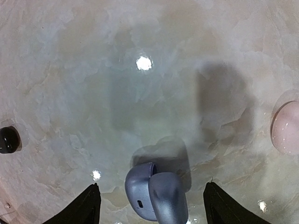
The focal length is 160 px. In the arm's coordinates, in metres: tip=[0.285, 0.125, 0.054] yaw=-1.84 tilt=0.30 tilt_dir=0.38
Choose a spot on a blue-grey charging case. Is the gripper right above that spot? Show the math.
Blue-grey charging case: at (156, 198)
Going straight down, the gripper lands at: (156, 178)
Error right in the image ≈ 0.002 m
Error up in the image ≈ -0.014 m
Image right, in the arm's axes = (cos(yaw), sin(yaw)) = (cos(-1.84), sin(-1.84)) = (-0.266, -0.964)
Image up, in the arm's axes = (-sin(yaw), cos(yaw)) = (0.964, -0.266)
Move = error right × image right + error up × image up = 0.002 × (-0.266, -0.964) + (-0.014) × (0.964, -0.266) = (-0.014, 0.002) m
Goal = tip + move = (0.285, 0.125) + (-0.014, 0.002) = (0.271, 0.127) m
Distance to move = √((-0.014)² + 0.002²) = 0.014 m
Lined up (within 0.02 m)? 0.014 < 0.02, so yes
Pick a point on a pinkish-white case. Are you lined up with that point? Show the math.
Pinkish-white case: at (286, 128)
Going straight down, the gripper lands at: (156, 178)
Error right in the image ≈ 0.113 m
Error up in the image ≈ 0.032 m
Image right, in the arm's axes = (cos(yaw), sin(yaw)) = (cos(-1.84), sin(-1.84)) = (-0.266, -0.964)
Image up, in the arm's axes = (-sin(yaw), cos(yaw)) = (0.964, -0.266)
Move = error right × image right + error up × image up = 0.113 × (-0.266, -0.964) + 0.032 × (0.964, -0.266) = (0.001, -0.117) m
Goal = tip + move = (0.285, 0.125) + (0.001, -0.117) = (0.286, 0.008) m
Distance to move = √(0.001² + (-0.117)²) = 0.117 m
Lined up (within 0.02 m)? 0.117 ≥ 0.02, so no
